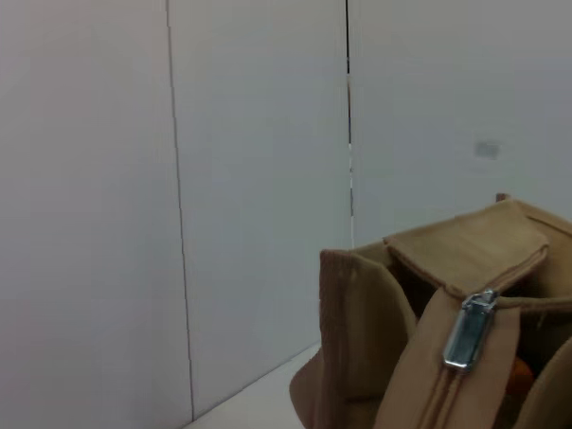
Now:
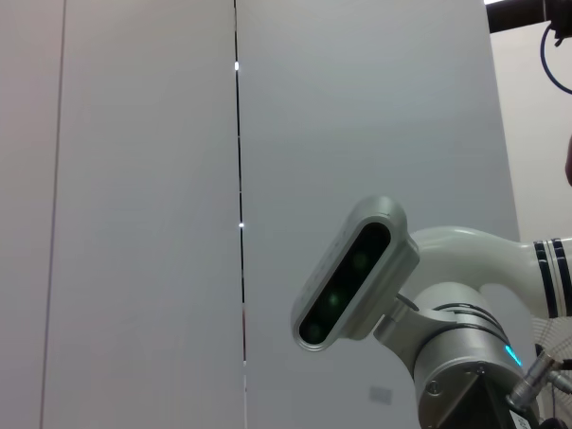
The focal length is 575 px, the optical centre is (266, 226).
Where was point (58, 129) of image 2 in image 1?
out of view
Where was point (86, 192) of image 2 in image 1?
out of view
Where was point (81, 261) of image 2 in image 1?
[197, 9]
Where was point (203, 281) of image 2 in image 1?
[310, 39]
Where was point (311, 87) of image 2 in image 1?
out of view
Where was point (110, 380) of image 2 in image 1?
[230, 126]
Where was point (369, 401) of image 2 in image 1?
[474, 157]
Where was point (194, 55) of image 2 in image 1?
out of view
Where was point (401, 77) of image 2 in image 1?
out of view
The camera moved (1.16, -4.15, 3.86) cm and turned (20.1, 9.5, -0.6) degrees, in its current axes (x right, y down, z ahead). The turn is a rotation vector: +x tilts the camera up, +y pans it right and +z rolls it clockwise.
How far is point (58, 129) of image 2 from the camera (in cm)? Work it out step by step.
Match in image 1: out of view, so can't triangulate
Estimated depth ≈ 53.8 cm
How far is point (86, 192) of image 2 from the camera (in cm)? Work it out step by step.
Match in image 1: out of view, so can't triangulate
Estimated depth ≈ 56.6 cm
